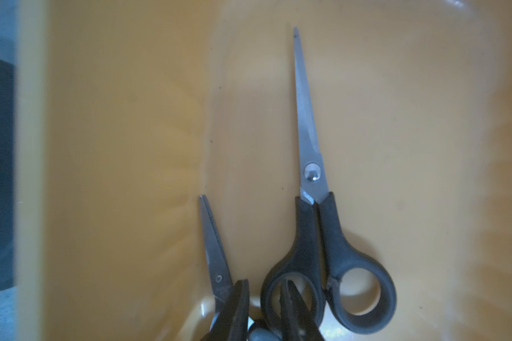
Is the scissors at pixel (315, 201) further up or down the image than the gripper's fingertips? Up
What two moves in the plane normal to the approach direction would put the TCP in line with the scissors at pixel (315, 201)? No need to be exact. Right: 24 millimeters, up: 33 millimeters
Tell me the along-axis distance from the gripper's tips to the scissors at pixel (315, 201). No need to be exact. 17 millimeters
